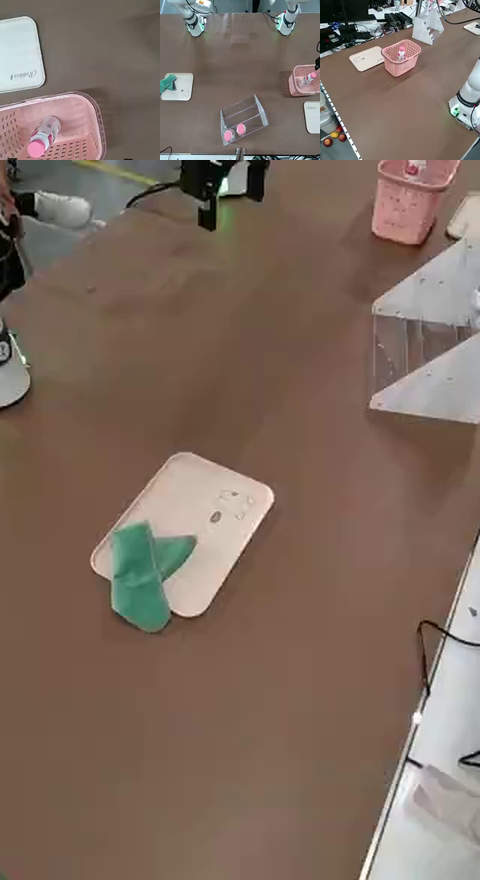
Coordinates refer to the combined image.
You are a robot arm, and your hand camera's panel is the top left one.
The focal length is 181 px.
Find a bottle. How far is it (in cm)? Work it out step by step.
Pixel: (43, 137)
Opposite edges: (34, 131), (53, 142)
Span in pixels = sqrt((53 - 34)^2 + (142 - 131)^2) = 22 px
Physical span: about 5.6 cm
Distance = focal length * physical span / span in pixels = 181 * 5.6 / 22 = 46.1 cm
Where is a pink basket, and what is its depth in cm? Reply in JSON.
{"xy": [95, 133], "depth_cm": 47.0}
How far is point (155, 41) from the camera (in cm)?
56.4
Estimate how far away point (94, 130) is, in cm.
46.9
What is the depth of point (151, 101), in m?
0.594
